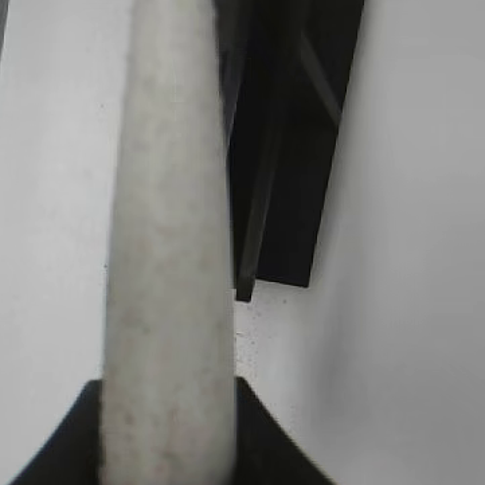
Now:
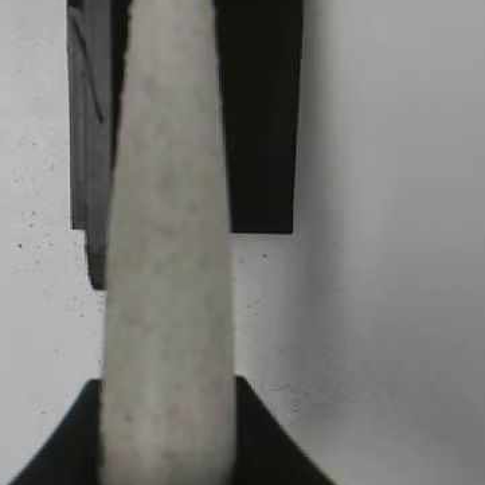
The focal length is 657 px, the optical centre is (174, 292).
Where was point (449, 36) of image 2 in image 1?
[441, 163]
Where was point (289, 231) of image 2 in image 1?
[307, 285]
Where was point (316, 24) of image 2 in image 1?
[346, 141]
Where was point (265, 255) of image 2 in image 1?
[286, 301]
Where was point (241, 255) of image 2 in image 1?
[267, 298]
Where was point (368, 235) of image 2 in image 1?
[365, 297]
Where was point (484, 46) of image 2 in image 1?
[465, 174]
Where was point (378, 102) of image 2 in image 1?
[384, 202]
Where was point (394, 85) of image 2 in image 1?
[397, 191]
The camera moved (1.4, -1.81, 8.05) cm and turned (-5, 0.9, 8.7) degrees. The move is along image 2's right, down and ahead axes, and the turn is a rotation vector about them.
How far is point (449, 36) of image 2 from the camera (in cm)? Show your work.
Same point in image 1: (441, 163)
Lens distortion: small
Without the rotation = (441, 163) rotated by (5, -0.9, -8.7) degrees = (408, 64)
Shift in x = 408 - 449 = -41 px
Pixels from centre = 408 - 174 = 234 px
Depth = (focal length × move right - pixels from centre × move ahead) / shift = (657 × 1.4 - 234 × 8.05) / (-41) = (919.8 - 1883.7) / (-41) = -963.9 / (-41) = 23.5 cm
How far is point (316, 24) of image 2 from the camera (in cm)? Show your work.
Same point in image 1: (346, 141)
Lens distortion: small
Without the rotation = (346, 141) rotated by (5, -0.9, -8.7) degrees = (310, 56)
Shift in y = 56 - 24 = 32 px
Pixels from centre = 56 - 292 = -236 px
Depth = (focal length × move down - pixels from centre × move ahead) / shift = (657 × (-1.81) - (-236) × 8.05) / 32 = (-1189.17 - (-1899.8)) / 32 = 710.63 / 32 = 22.2 cm
